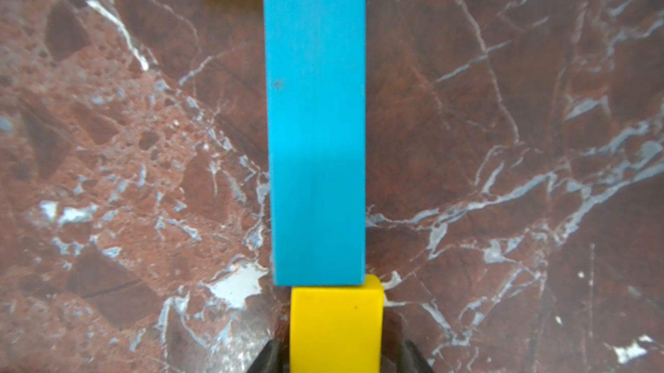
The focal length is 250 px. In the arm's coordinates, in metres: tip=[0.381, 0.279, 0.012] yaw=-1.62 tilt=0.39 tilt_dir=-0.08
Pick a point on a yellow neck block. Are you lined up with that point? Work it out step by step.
Yellow neck block: at (336, 314)
Spot straight below the gripper: (340, 350)
Error right in the image ≈ -0.002 m
Error up in the image ≈ 0.019 m
Image right, in the arm's axes = (cos(yaw), sin(yaw)) = (cos(-1.62), sin(-1.62)) = (-0.049, -0.999)
Image up, in the arm's axes = (-sin(yaw), cos(yaw)) = (0.999, -0.049)
Move = error right × image right + error up × image up = -0.002 × (-0.049, -0.999) + 0.019 × (0.999, -0.049) = (0.019, 0.001) m
New position = tip + move = (0.381, 0.279) + (0.019, 0.001) = (0.400, 0.280) m
Distance to move = √(0.019² + 0.001²) = 0.019 m
Lined up (within 0.02 m)? 0.019 < 0.02, so yes
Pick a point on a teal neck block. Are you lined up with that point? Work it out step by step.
Teal neck block: at (316, 135)
Spot straight below the gripper: (340, 350)
Error right in the image ≈ -0.009 m
Error up in the image ≈ 0.072 m
Image right, in the arm's axes = (cos(yaw), sin(yaw)) = (cos(-1.62), sin(-1.62)) = (-0.049, -0.999)
Image up, in the arm's axes = (-sin(yaw), cos(yaw)) = (0.999, -0.049)
Move = error right × image right + error up × image up = -0.009 × (-0.049, -0.999) + 0.072 × (0.999, -0.049) = (0.072, 0.005) m
New position = tip + move = (0.381, 0.279) + (0.072, 0.005) = (0.453, 0.284) m
Distance to move = √(0.072² + 0.005²) = 0.072 m
Lined up (within 0.02 m)? 0.072 ≥ 0.02, so no
